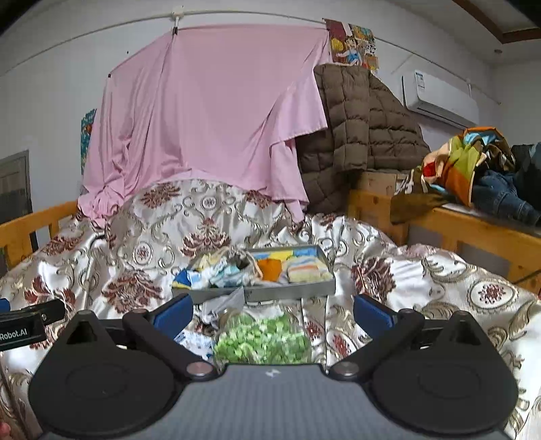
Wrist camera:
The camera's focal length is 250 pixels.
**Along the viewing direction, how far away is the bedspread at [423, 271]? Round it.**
Roughly 39 centimeters.

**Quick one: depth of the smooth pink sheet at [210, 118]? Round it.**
Looks like 115 centimeters.

